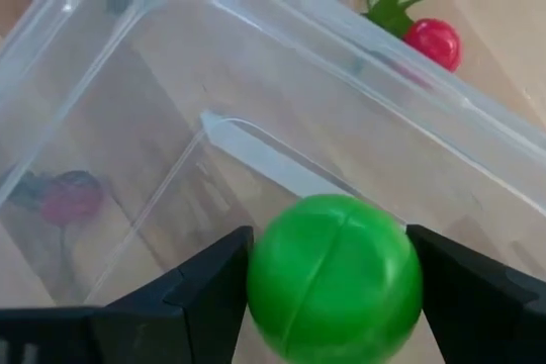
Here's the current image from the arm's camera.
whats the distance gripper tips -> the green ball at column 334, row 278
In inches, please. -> 1.3 in.
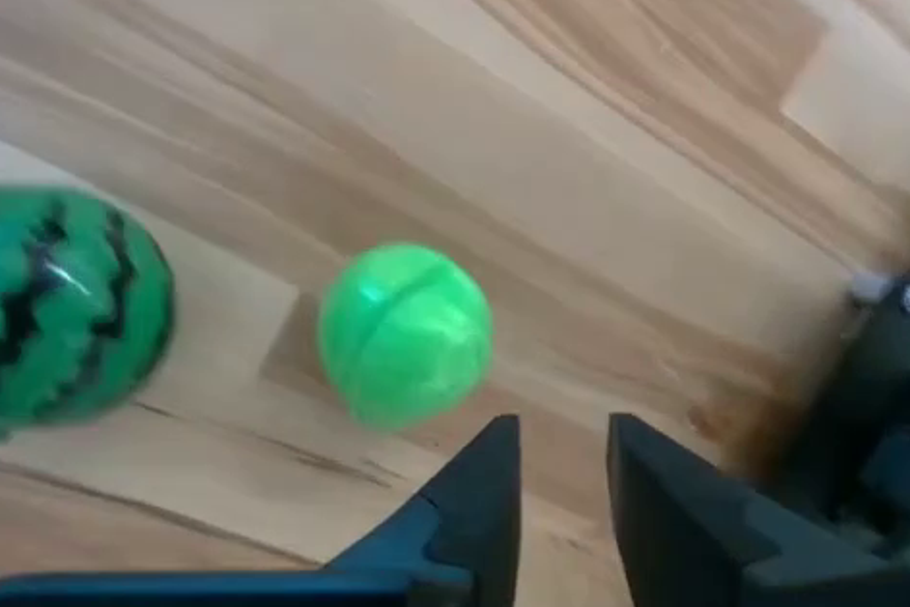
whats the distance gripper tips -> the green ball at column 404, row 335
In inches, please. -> 2.7 in.
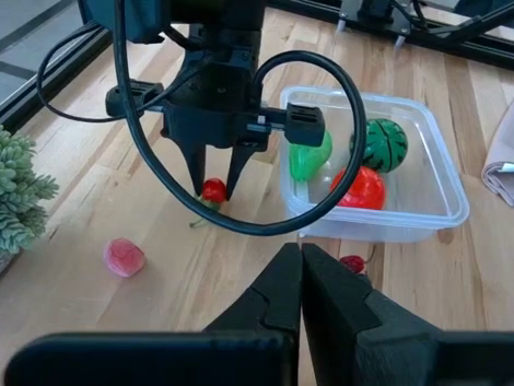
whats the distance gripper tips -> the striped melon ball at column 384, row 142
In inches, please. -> 11.1 in.
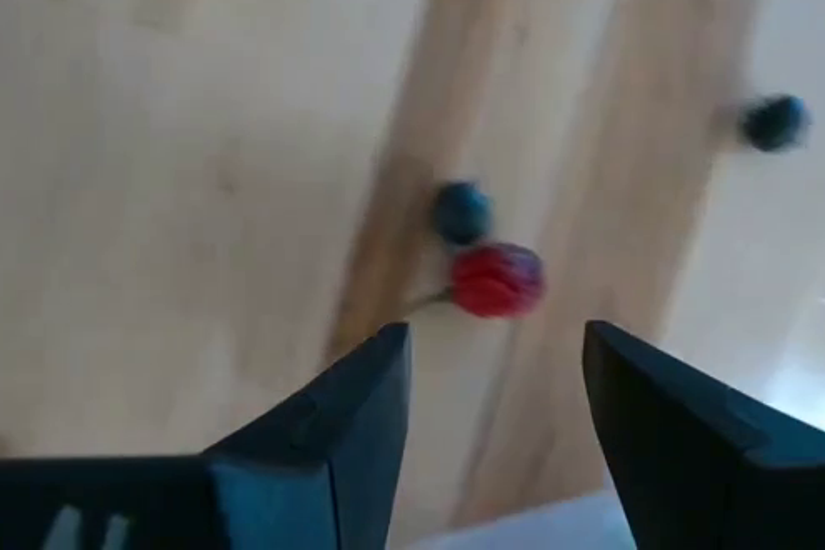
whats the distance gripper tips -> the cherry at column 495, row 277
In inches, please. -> 0.8 in.
